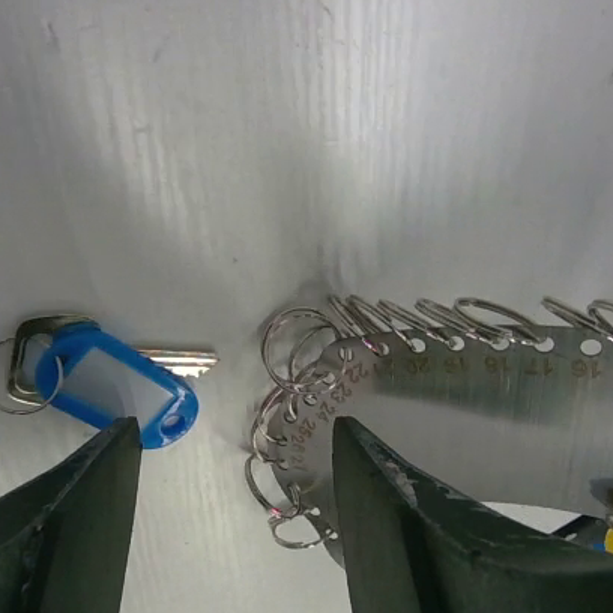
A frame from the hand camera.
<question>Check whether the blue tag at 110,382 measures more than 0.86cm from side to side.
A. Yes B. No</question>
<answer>A</answer>
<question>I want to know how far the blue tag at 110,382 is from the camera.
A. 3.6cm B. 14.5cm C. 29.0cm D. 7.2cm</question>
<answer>B</answer>
